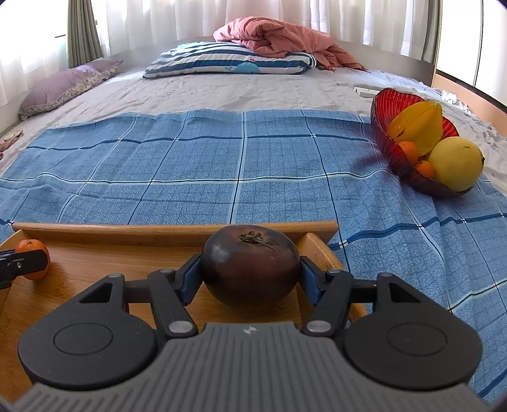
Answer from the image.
Give me the depth of the wooden tray. Reply in plain English.
Answer: The wooden tray has a depth from the camera of 184mm.
how wide the dark brown fruit near [250, 266] is? Reply in plain English.
Answer: The span of the dark brown fruit near [250, 266] from edge to edge is 52mm.
Give me the range from the camera to the pink blanket near [270, 37]. Reply in plain English.
Answer: Relative to the camera, the pink blanket near [270, 37] sits at a depth of 746mm.
What's the z-distance of the striped pillow from the camera? Reply in plain English.
Answer: Relative to the camera, the striped pillow sits at a depth of 795mm.
